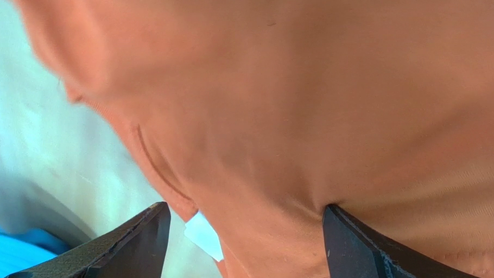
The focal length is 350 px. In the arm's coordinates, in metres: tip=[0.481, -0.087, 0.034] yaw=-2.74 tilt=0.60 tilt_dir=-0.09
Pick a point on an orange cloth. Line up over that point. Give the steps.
Orange cloth: pixel (375, 90)
Going straight down, the gripper lands at: (257, 201)
Offset right in the picture ≈ 0.038 m
Offset up in the picture ≈ 0.057 m
Picture right, in the arm's axes = (cos(yaw), sin(yaw)) = (cos(-2.74), sin(-2.74)) = (-0.920, -0.391)
Picture up, in the arm's axes = (-sin(yaw), cos(yaw)) = (0.391, -0.920)
Move = offset right × picture right + offset up × picture up = 0.038 × (-0.920, -0.391) + 0.057 × (0.391, -0.920) = (-0.013, -0.067) m
Target = tip + move = (0.481, -0.087) + (-0.013, -0.067) = (0.468, -0.154) m
Distance to move = √((-0.013)² + (-0.067)²) = 0.068 m
Lined up before moving (within 0.02 m)? 0.068 ≥ 0.02, so no
